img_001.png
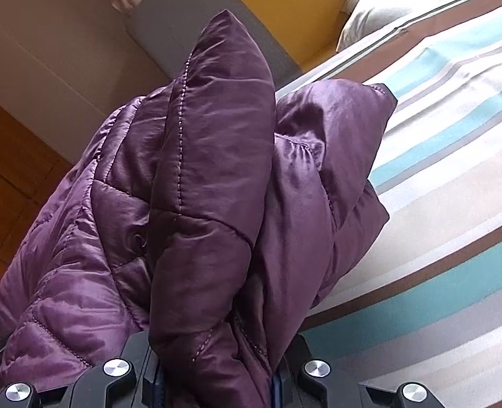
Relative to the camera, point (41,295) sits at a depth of 0.114m.
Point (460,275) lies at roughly 0.124m from the camera.
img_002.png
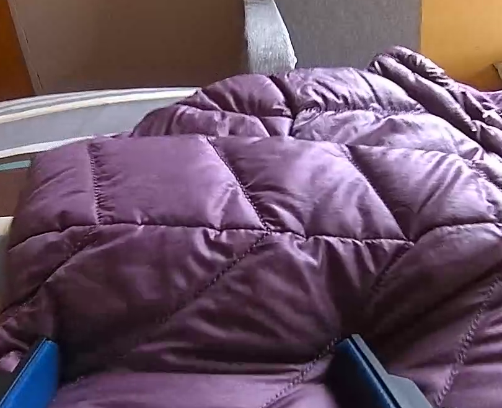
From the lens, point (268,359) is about 0.102m away.
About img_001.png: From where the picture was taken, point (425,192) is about 0.168m away.
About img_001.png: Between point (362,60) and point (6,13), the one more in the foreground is point (362,60).
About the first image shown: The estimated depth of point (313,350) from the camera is 0.150m.
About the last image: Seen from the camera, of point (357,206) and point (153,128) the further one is point (153,128).
